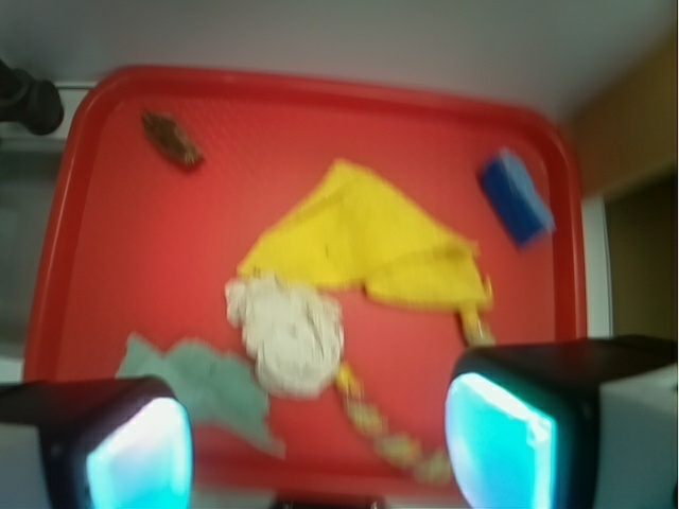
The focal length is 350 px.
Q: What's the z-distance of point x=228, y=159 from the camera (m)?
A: Point x=228, y=159 sits about 0.271 m away.
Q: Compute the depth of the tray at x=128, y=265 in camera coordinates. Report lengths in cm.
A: The tray at x=128, y=265 sits about 25.5 cm away.
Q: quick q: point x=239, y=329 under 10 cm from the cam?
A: nope
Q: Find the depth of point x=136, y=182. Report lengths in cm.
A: It's 26.5 cm away.
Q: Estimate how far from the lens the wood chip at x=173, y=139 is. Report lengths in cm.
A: The depth is 25.8 cm.
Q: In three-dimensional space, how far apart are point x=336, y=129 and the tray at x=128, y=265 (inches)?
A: About 7.5 in.
